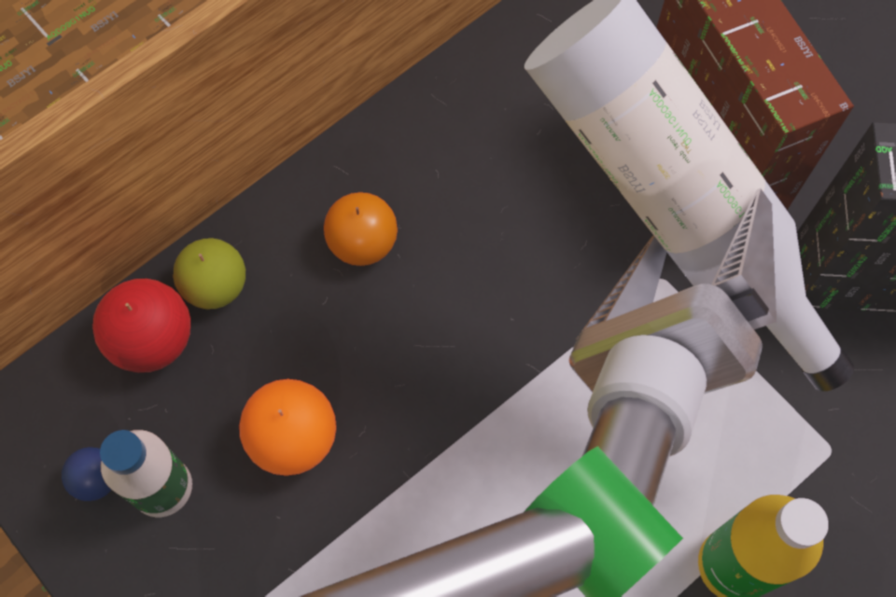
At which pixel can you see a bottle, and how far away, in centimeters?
(763, 547), 71.5 centimeters

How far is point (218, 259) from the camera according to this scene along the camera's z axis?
0.90 metres

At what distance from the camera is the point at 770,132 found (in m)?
0.79

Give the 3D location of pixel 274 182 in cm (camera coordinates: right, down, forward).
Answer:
(-16.0, -10.8, 98.5)

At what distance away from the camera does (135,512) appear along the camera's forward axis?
0.87m

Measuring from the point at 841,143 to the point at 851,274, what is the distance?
0.19 m

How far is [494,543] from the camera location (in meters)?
0.46

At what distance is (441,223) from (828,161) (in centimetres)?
36.7

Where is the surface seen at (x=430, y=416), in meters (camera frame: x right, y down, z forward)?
(-0.015, 0.100, 0.899)

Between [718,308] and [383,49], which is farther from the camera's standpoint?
[383,49]

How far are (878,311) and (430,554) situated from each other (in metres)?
0.62

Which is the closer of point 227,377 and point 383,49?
point 227,377

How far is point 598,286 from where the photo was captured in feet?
3.10

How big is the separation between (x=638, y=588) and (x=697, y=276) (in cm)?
29.4

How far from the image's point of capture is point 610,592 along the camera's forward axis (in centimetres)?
47.5

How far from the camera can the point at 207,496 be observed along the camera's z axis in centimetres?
87.3

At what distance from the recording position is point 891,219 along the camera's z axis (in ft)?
2.56
